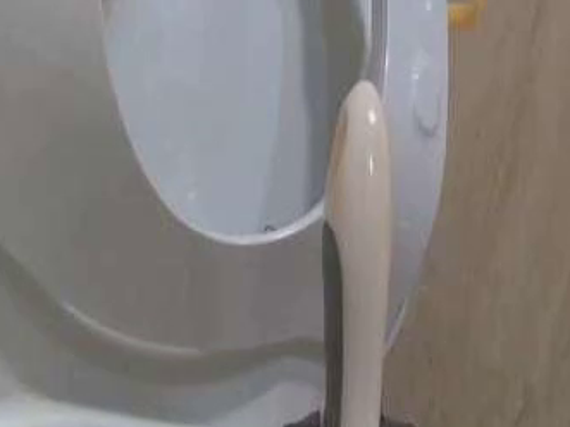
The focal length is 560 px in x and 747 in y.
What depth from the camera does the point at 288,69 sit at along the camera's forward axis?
478mm

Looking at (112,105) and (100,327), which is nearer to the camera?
(112,105)

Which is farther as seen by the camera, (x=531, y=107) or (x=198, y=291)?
(x=531, y=107)

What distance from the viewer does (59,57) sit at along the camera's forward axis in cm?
28.9

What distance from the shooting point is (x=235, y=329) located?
15.47 inches

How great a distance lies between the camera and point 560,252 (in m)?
0.677

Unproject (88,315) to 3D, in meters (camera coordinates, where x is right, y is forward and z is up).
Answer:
(-0.118, 0.349, -0.047)

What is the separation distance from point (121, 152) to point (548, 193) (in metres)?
0.584

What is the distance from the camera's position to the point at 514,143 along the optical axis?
763 mm

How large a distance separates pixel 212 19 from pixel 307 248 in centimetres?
15.8

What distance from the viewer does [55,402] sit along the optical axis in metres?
0.353

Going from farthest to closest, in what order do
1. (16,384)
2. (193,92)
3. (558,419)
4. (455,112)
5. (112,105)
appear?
(455,112)
(558,419)
(193,92)
(16,384)
(112,105)

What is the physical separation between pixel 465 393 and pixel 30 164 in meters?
0.608

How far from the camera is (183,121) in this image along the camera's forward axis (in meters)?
0.421

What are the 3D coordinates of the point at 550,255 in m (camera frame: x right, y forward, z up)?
(0.336, 0.686, -0.040)

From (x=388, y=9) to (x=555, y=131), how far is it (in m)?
0.402

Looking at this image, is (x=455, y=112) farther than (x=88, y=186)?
Yes

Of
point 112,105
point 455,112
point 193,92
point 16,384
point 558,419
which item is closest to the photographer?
point 112,105

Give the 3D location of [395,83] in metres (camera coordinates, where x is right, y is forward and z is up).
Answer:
(0.083, 0.421, 0.073)

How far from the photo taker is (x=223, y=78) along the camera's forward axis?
44.4 centimetres

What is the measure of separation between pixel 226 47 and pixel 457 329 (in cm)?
47.9

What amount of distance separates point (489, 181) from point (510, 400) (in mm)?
232

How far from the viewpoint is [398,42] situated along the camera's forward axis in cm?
43.2
